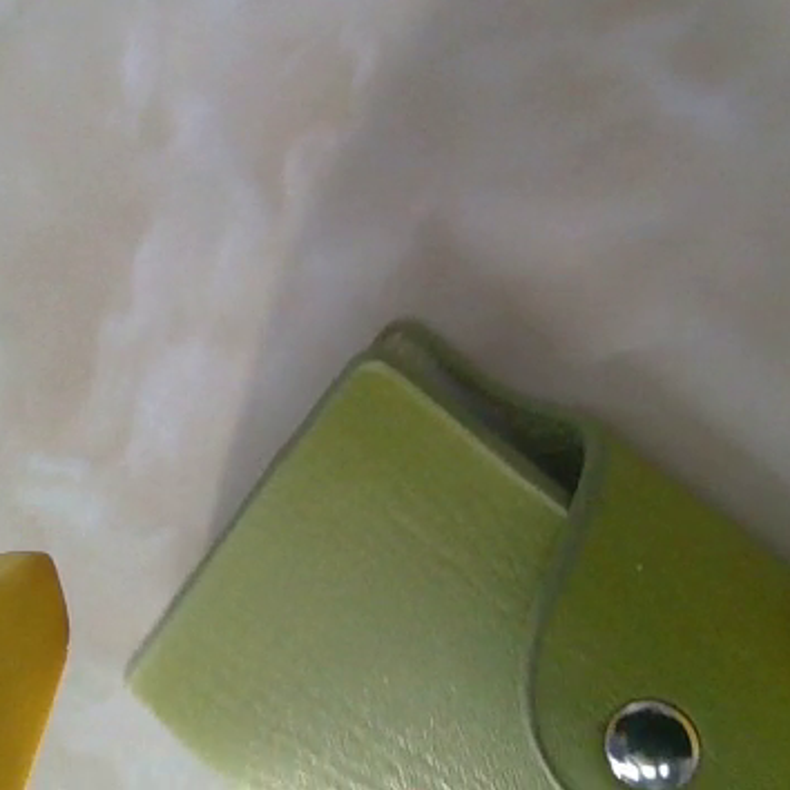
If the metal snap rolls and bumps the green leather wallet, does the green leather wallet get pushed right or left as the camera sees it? left
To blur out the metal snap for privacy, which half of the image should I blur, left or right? right
